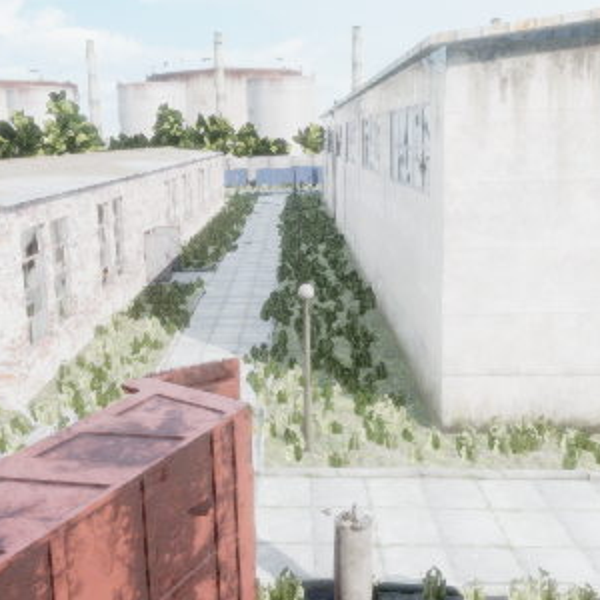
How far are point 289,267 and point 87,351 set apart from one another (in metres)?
13.9

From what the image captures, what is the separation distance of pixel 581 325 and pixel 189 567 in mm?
9759

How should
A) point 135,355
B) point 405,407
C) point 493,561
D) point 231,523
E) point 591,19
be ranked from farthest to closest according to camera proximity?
point 135,355, point 405,407, point 591,19, point 493,561, point 231,523

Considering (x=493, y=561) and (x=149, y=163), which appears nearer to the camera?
(x=493, y=561)

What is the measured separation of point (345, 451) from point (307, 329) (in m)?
2.69

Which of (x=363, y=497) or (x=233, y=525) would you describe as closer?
(x=233, y=525)

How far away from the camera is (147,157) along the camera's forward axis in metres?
40.1

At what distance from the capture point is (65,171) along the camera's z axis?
2411 centimetres

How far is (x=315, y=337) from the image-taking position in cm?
1952

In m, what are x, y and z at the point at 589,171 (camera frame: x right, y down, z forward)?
(5.60, -2.59, 12.97)

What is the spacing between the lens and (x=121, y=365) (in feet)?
60.2

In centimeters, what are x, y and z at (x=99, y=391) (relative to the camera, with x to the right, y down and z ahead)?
(-510, 224, 1598)

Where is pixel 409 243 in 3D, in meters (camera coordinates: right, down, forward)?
(2.79, -1.57, 17.14)

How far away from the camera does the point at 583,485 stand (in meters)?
12.4

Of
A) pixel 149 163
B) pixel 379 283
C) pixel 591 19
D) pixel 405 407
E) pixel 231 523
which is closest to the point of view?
pixel 231 523

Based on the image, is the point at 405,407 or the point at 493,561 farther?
the point at 405,407

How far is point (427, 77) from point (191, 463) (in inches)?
412

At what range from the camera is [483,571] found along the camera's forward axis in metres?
10.1

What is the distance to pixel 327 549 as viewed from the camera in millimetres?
10479

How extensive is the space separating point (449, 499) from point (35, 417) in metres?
9.02

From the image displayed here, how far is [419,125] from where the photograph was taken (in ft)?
144

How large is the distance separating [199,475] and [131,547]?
1113 mm

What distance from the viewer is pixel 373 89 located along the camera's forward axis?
23104 mm
